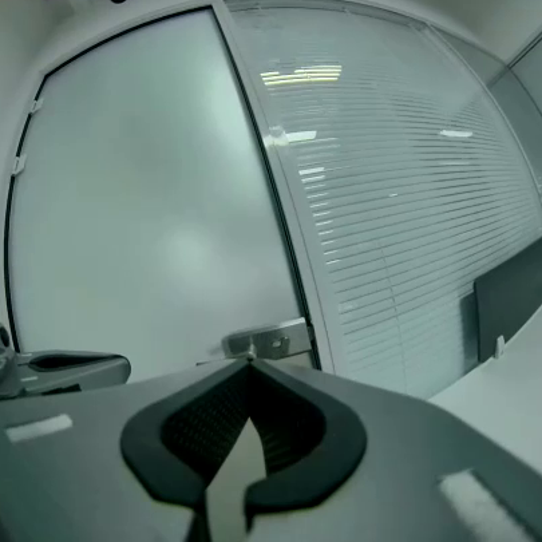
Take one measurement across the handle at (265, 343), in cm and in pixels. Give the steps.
Real span ≈ 16.6 cm
Edges: (224, 352), (308, 335)
Apparent span = √((308 - 224)² + (352 - 335)²) = 86 px
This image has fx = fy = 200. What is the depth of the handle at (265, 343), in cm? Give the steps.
Depth = focal length · real span / apparent span = 200 · 16.6 / 86 = 38.6 cm
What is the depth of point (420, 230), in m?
0.398
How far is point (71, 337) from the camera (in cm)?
39.4
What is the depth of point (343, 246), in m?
0.397
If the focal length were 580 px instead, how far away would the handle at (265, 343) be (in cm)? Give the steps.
Depth = focal length · real span / apparent span = 580 · 16.6 / 86 = 112.0 cm
